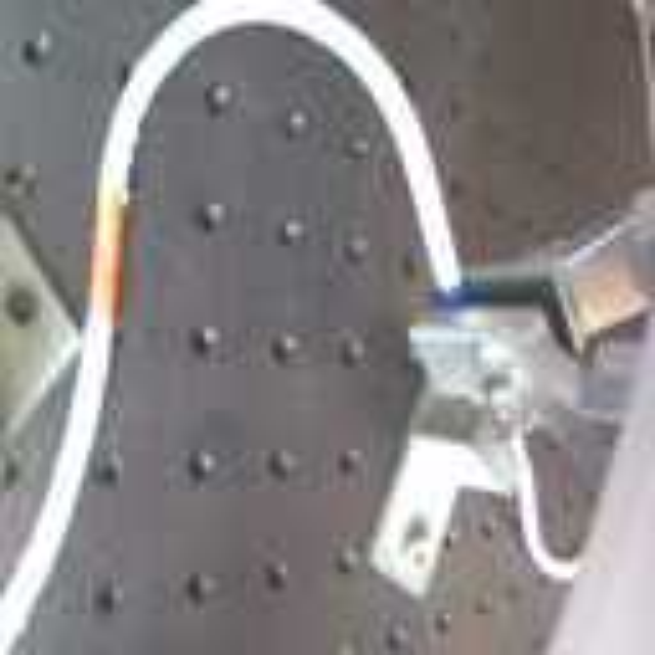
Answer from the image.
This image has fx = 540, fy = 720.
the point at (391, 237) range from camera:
17.9 cm
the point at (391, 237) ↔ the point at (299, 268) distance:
3.8 cm
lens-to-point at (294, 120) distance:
15.8 cm
